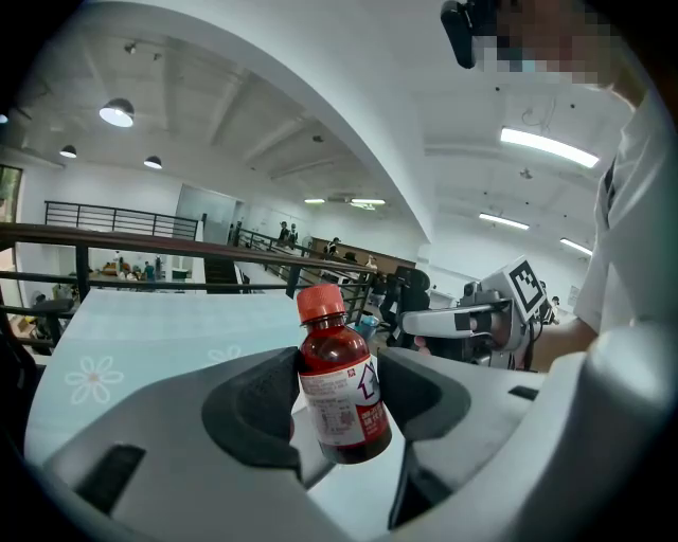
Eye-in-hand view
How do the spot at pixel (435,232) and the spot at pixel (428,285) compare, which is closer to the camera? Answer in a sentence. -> Weighing the spot at pixel (435,232) against the spot at pixel (428,285) for camera distance, the nearer is the spot at pixel (428,285).
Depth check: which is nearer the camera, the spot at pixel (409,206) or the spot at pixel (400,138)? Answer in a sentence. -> Between the spot at pixel (400,138) and the spot at pixel (409,206), the nearer to the camera turns out to be the spot at pixel (400,138).
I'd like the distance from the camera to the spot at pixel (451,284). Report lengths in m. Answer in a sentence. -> Along the camera's viewing axis, the spot at pixel (451,284) is 4.54 metres out.
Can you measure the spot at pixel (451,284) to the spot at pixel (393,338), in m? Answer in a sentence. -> distance from the spot at pixel (451,284) to the spot at pixel (393,338) is roughly 4.37 metres
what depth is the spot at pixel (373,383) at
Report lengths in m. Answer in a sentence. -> The camera is separated from the spot at pixel (373,383) by 0.08 metres.
